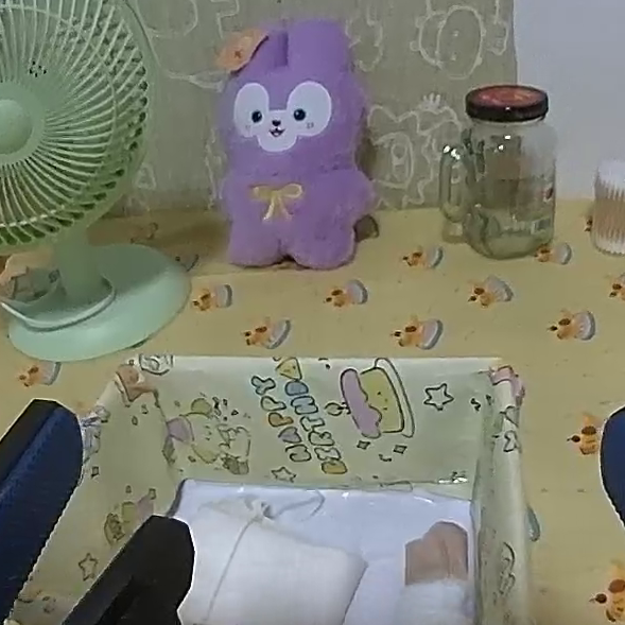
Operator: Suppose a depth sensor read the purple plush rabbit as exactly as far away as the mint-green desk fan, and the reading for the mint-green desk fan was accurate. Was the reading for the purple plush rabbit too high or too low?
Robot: too low
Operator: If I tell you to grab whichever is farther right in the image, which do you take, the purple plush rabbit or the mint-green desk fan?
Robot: the purple plush rabbit
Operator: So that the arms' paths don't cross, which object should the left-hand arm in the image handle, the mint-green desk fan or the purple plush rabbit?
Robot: the mint-green desk fan
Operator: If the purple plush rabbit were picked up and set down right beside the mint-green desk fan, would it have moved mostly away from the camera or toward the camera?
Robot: toward the camera
